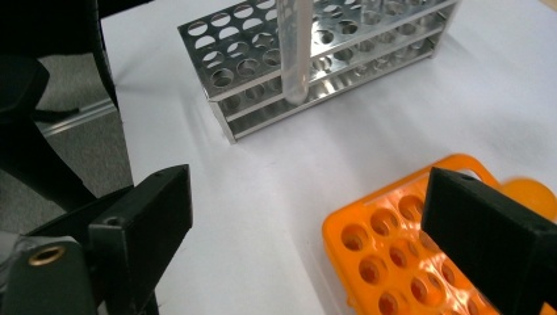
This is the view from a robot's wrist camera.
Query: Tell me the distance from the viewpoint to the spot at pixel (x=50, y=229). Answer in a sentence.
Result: In this image, the depth of the spot at pixel (x=50, y=229) is roughly 47.2 centimetres.
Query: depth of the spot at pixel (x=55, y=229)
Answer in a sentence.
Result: The picture puts the spot at pixel (x=55, y=229) at a depth of 46.9 centimetres.
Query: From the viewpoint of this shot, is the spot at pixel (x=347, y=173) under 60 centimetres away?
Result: Yes
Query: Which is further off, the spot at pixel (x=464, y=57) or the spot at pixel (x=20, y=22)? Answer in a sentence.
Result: Comparing the spot at pixel (x=20, y=22) and the spot at pixel (x=464, y=57), the more distant object is the spot at pixel (x=20, y=22).
